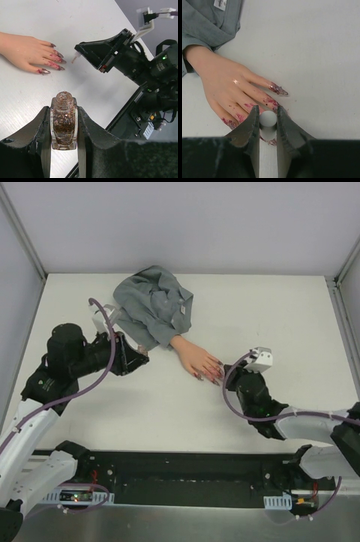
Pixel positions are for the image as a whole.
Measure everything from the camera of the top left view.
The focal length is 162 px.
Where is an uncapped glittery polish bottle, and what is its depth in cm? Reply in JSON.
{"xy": [64, 124], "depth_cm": 11.6}
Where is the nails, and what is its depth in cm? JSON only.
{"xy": [62, 61], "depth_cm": 46.0}
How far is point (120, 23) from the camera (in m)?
0.660
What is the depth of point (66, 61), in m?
0.481
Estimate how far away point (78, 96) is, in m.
0.466
